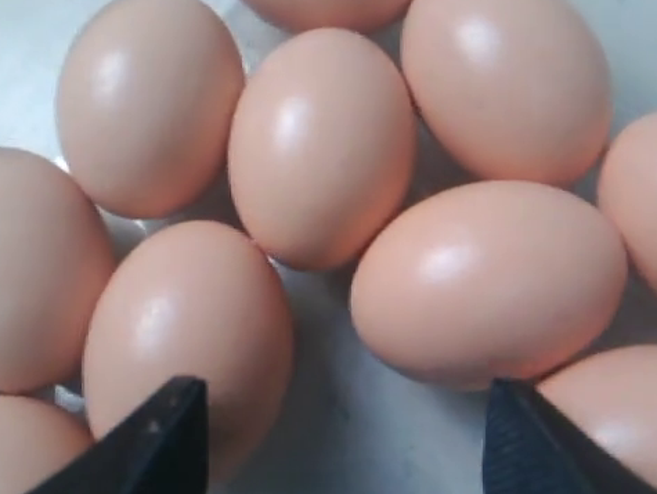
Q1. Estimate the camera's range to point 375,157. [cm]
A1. approximately 14.2 centimetres

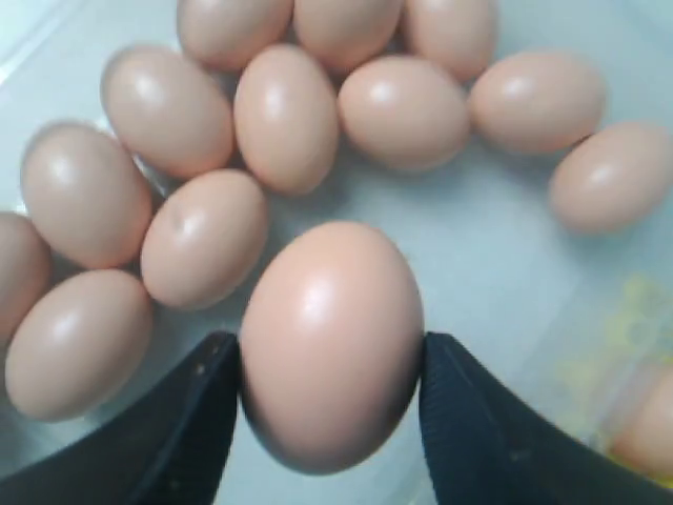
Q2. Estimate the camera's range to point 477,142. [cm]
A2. approximately 26.5 centimetres

